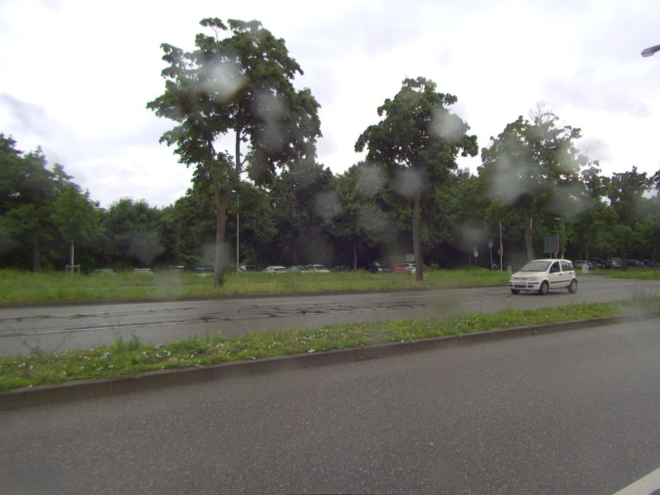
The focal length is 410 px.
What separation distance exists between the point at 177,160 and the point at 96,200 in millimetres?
21300

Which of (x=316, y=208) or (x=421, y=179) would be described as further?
(x=316, y=208)

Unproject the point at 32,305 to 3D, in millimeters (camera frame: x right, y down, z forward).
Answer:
(-9875, 1867, 13669)

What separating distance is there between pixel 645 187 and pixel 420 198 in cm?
4919

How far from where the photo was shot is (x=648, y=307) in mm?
10227

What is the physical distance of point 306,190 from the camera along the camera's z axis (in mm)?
46561

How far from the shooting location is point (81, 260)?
36736mm

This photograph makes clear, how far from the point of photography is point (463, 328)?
6.98 meters

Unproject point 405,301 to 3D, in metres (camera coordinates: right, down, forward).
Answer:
(2.56, 1.76, 13.76)

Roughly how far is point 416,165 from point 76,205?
65.3 ft

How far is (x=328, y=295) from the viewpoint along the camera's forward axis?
17.0 meters

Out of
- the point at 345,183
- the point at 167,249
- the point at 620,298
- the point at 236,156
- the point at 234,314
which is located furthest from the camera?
the point at 345,183

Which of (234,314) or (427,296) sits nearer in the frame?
(234,314)

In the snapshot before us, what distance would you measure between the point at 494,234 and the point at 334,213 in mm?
32177

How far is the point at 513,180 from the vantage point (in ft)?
89.3

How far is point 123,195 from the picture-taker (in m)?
39.4

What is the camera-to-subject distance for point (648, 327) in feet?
27.2

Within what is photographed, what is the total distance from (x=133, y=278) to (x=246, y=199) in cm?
763

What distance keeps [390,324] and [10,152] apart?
34571 mm

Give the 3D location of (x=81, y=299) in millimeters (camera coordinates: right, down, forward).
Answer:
(-8730, 1761, 14438)

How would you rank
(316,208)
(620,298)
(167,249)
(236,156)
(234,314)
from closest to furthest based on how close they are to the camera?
(234,314)
(620,298)
(236,156)
(167,249)
(316,208)

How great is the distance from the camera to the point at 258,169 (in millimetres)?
19195

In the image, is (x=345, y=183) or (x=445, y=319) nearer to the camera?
(x=445, y=319)
